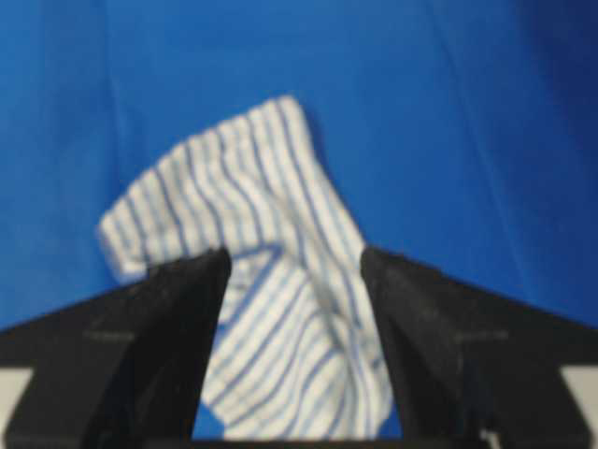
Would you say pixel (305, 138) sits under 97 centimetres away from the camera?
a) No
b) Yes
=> b)
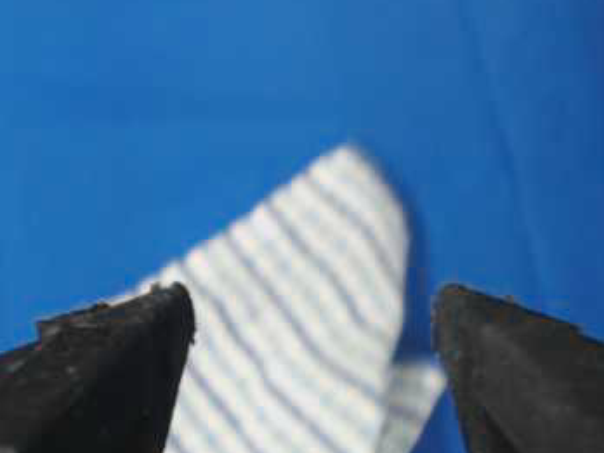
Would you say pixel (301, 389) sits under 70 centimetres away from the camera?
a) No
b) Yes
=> b)
